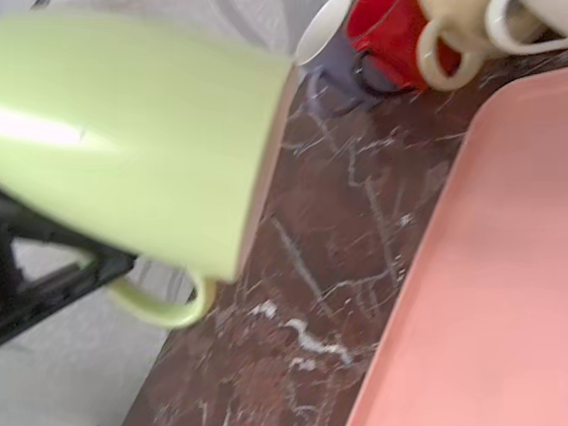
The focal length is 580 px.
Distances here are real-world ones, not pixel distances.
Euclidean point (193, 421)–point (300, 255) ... 19.3 centimeters
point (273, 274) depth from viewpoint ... 61.5 centimeters
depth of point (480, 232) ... 38.7 centimeters
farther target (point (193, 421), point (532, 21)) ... point (193, 421)
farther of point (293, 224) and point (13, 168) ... point (293, 224)
